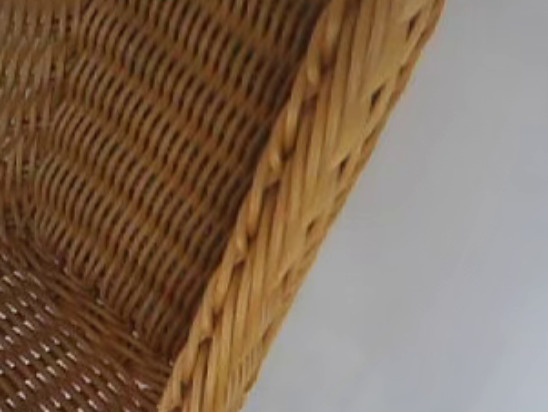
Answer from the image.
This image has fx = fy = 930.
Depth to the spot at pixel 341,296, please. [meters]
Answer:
0.304 m
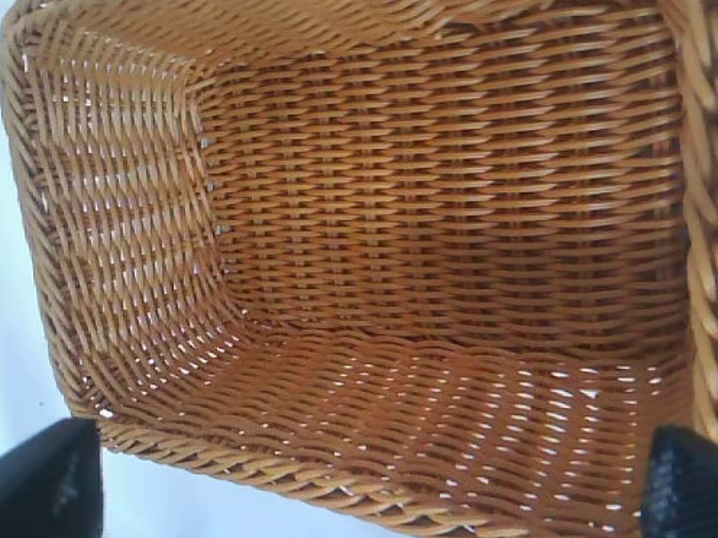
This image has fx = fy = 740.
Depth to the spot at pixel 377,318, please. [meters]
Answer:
0.315 m
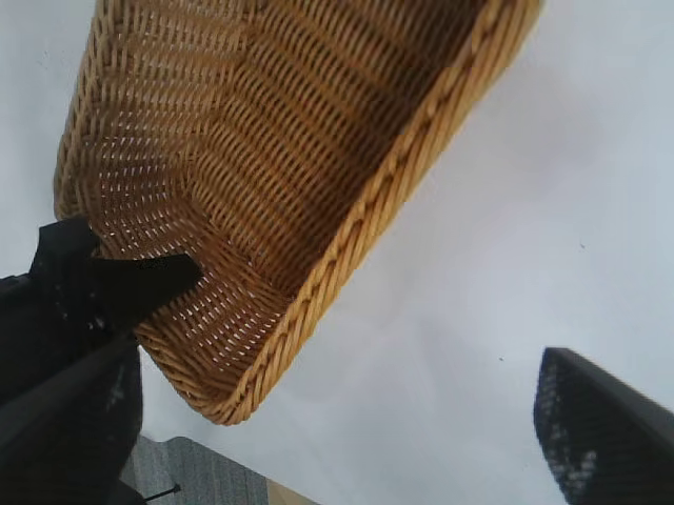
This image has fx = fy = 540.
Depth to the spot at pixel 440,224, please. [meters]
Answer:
0.280 m
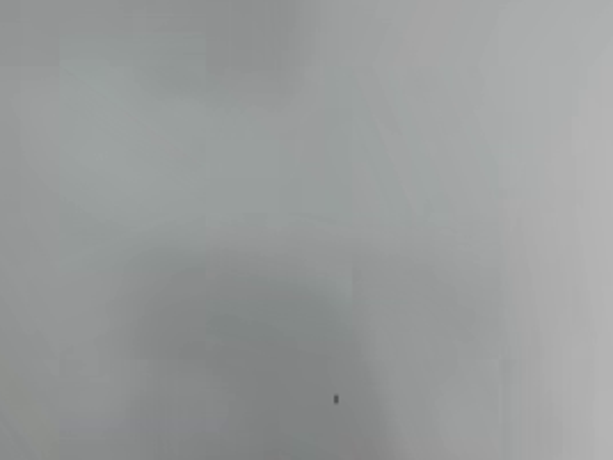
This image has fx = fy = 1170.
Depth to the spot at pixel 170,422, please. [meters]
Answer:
0.289 m
